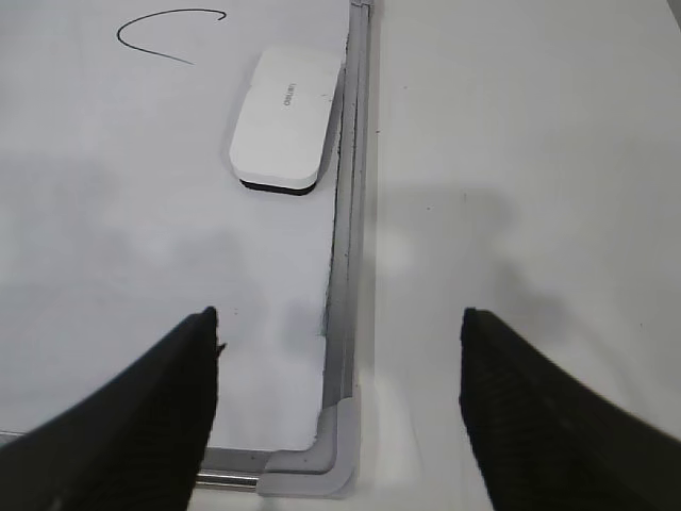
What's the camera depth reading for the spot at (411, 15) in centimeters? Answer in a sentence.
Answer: I'd estimate 50.8 cm.
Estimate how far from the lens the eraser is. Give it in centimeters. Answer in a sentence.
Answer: It's about 36.9 cm away.
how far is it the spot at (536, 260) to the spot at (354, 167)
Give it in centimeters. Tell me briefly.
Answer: Around 14.5 cm, point to point.
